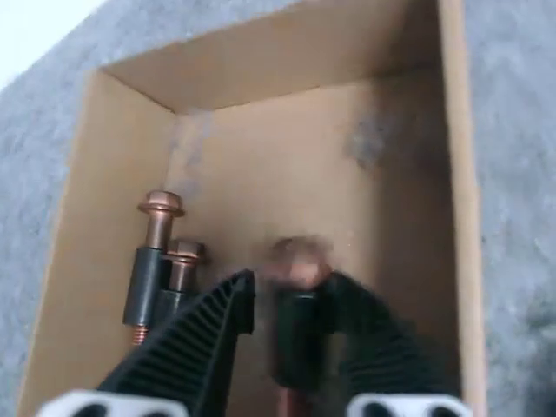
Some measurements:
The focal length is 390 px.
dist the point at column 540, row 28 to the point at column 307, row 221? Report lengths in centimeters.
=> 12.3
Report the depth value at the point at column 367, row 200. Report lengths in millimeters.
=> 168
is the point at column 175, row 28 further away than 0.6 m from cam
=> Nope
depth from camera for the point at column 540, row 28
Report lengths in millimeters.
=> 156
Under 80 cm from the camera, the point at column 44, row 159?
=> Yep
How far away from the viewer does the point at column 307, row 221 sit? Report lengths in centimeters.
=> 17.9
